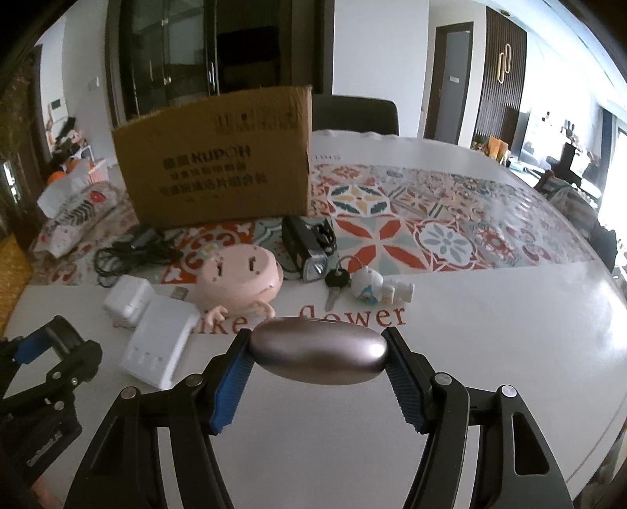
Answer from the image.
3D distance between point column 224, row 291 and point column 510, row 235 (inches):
15.4
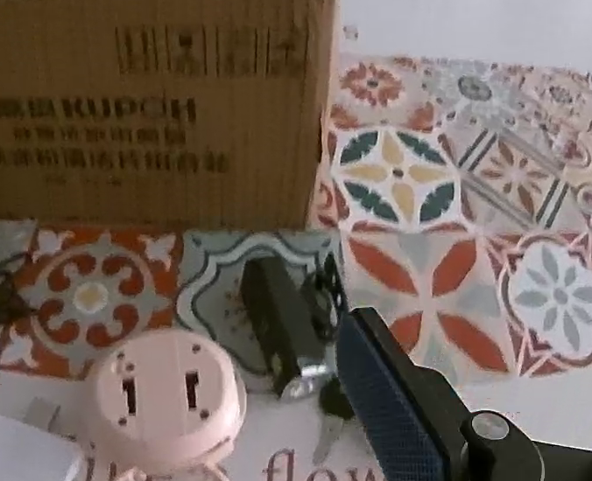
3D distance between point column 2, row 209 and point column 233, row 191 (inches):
5.6
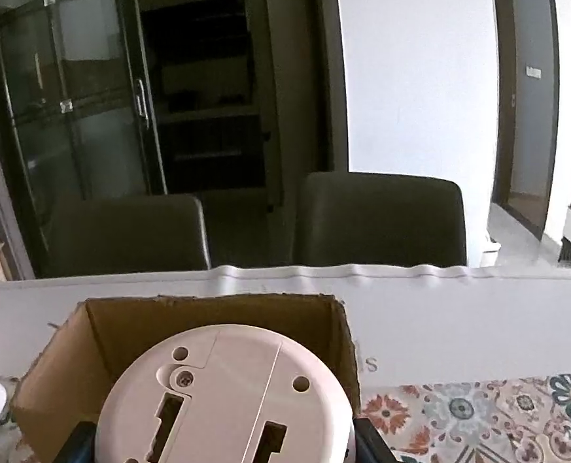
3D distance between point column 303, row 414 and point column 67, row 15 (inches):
70.2
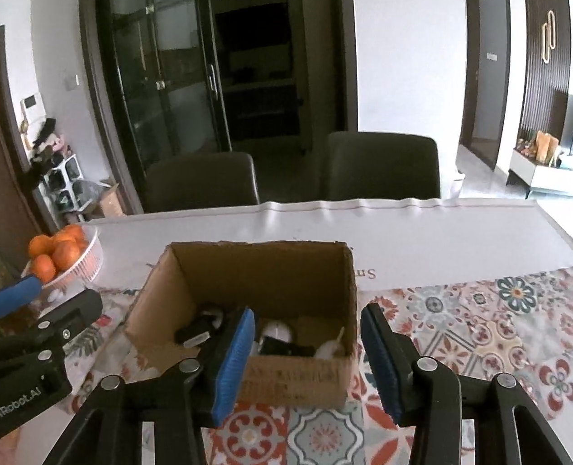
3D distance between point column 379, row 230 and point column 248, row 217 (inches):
12.0
